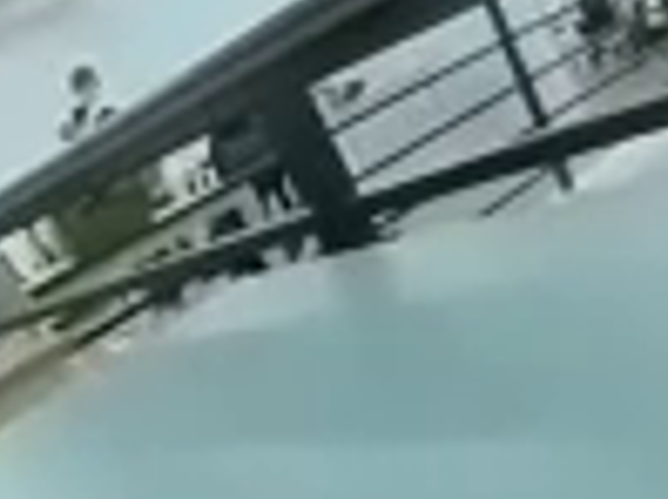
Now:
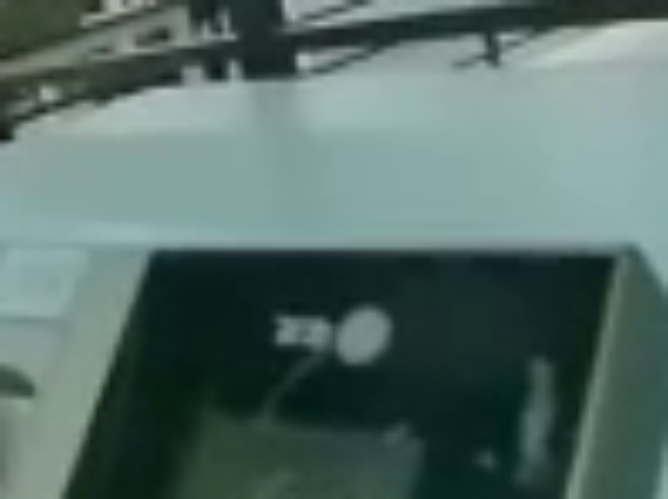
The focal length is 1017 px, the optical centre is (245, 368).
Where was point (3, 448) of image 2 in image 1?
out of view
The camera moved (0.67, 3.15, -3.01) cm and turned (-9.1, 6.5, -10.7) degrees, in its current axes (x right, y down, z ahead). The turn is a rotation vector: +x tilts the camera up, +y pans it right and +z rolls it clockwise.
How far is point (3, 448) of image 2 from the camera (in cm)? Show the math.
In image 1: out of view, so can't triangulate
Depth ≈ 19.5 cm
